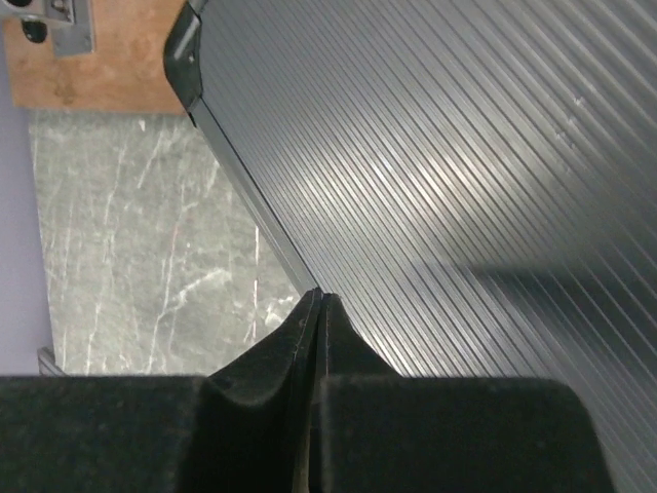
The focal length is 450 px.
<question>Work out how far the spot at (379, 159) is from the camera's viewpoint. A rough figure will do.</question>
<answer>I'd estimate 18 centimetres.</answer>
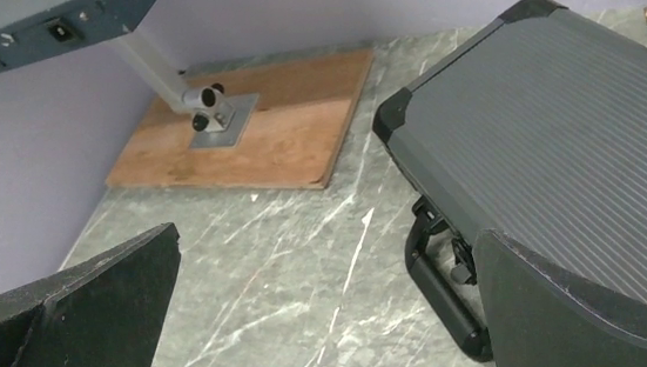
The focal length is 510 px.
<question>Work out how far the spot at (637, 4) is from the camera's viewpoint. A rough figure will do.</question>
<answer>I'd estimate 53 centimetres.</answer>
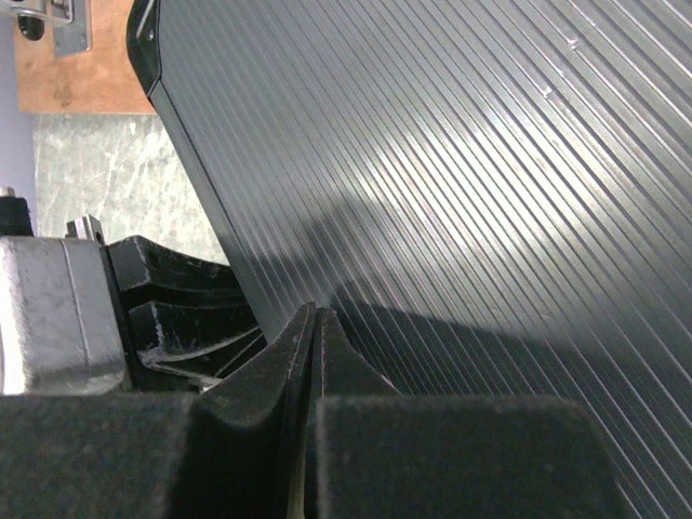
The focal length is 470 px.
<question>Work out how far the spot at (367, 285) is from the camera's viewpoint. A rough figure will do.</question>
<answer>I'd estimate 14 centimetres.</answer>
